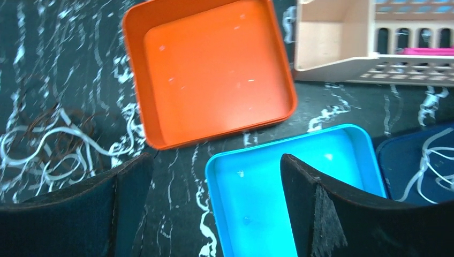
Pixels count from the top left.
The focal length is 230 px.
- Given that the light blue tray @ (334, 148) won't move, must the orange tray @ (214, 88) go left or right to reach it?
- Right.
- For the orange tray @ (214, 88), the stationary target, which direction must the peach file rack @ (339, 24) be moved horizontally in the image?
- Left.
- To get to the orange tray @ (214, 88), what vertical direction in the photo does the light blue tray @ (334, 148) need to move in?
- Up.
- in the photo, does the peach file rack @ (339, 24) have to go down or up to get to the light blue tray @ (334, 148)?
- Down.
